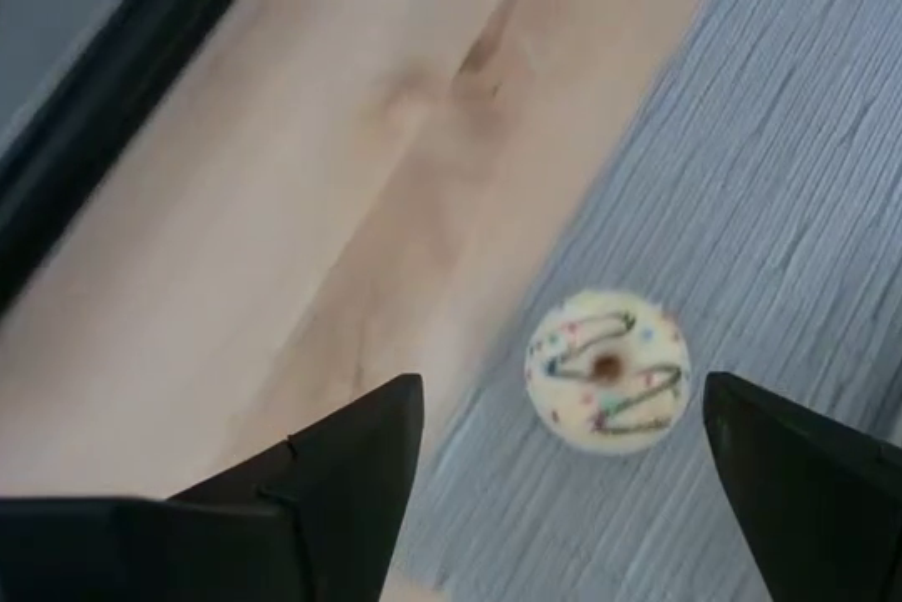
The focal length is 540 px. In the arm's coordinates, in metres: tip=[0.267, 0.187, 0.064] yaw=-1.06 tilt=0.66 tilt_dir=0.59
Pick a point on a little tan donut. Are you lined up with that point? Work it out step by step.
Little tan donut: at (608, 353)
Going straight down, the gripper lands at: (564, 424)
Gap right in the image ≈ 0.013 m
Gap up in the image ≈ 0.020 m
Image right, in the arm's axes = (cos(yaw), sin(yaw)) = (cos(-1.06), sin(-1.06)) = (0.489, -0.872)
Image up, in the arm's axes = (-sin(yaw), cos(yaw)) = (0.872, 0.489)
Move = gap right · image right + gap up · image up = 0.013 · (0.489, -0.872) + 0.020 · (0.872, 0.489) = (0.024, -0.002) m
Target = tip + move = (0.267, 0.187) + (0.024, -0.002) = (0.291, 0.185) m
Distance to move = √(0.024² + (-0.002)²) = 0.024 m
Lined up (within 0.02 m)? 0.024 ≥ 0.02, so no
